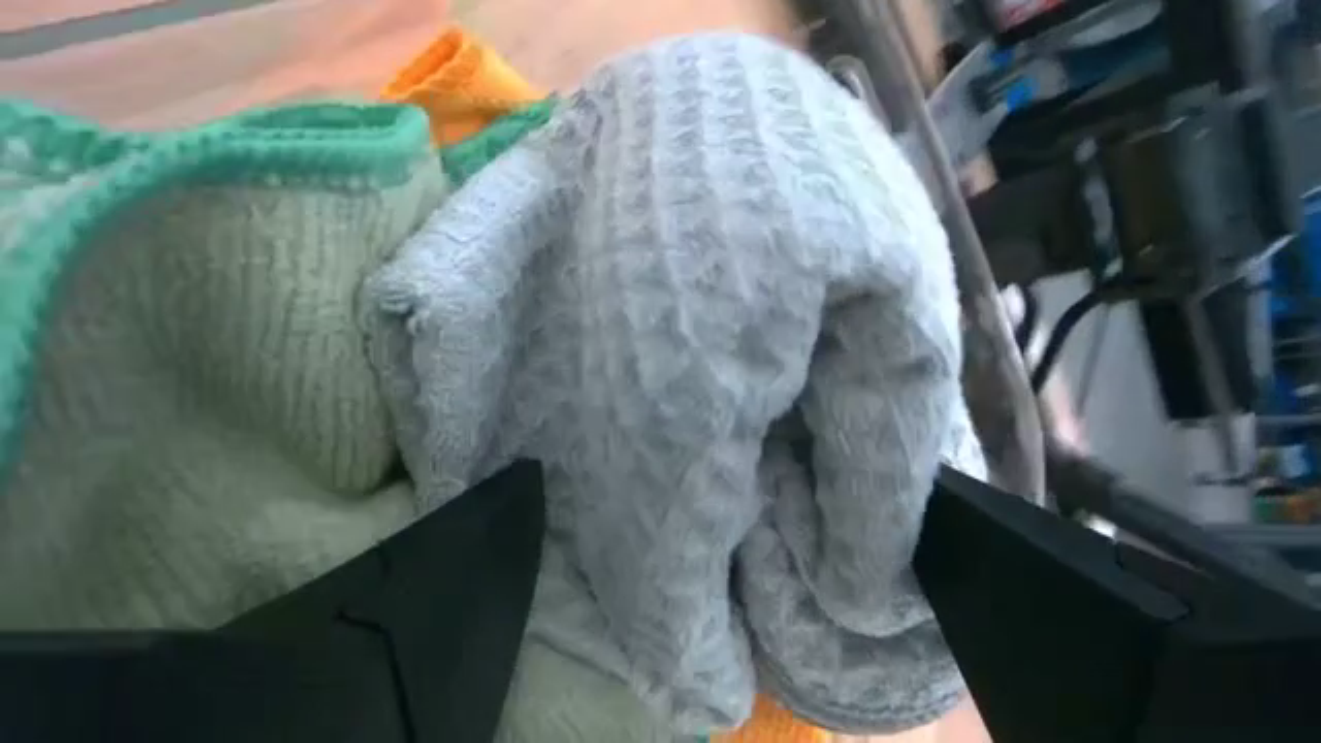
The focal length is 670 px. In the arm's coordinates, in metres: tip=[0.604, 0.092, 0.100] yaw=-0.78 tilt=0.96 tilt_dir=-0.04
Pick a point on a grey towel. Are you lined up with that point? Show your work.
Grey towel: at (702, 310)
Going straight down, the gripper lands at: (727, 493)
Error right in the image ≈ -0.030 m
Error up in the image ≈ 0.019 m
Image right, in the arm's axes = (cos(yaw), sin(yaw)) = (cos(-0.78), sin(-0.78)) = (0.711, -0.703)
Image up, in the arm's axes = (-sin(yaw), cos(yaw)) = (0.703, 0.711)
Move = error right * image right + error up * image up = -0.030 * (0.711, -0.703) + 0.019 * (0.703, 0.711) = (-0.008, 0.035) m
Target = tip + move = (0.604, 0.092) + (-0.008, 0.035) = (0.596, 0.127) m
Length of the move = sqrt((-0.008)^2 + 0.035^2) = 0.036 m
Lined up (within 0.02 m)? 0.036 >= 0.02, so no
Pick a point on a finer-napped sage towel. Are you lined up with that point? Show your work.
Finer-napped sage towel: at (186, 393)
Going straight down, the gripper lands at: (727, 493)
Error right in the image ≈ -0.070 m
Error up in the image ≈ 0.011 m
Image right, in the arm's axes = (cos(yaw), sin(yaw)) = (cos(-0.78), sin(-0.78)) = (0.711, -0.703)
Image up, in the arm's axes = (-sin(yaw), cos(yaw)) = (0.703, 0.711)
Move = error right * image right + error up * image up = -0.070 * (0.711, -0.703) + 0.011 * (0.703, 0.711) = (-0.042, 0.057) m
Target = tip + move = (0.604, 0.092) + (-0.042, 0.057) = (0.562, 0.149) m
Length of the move = sqrt((-0.042)^2 + 0.057^2) = 0.071 m
Lined up (within 0.02 m)? 0.071 >= 0.02, so no
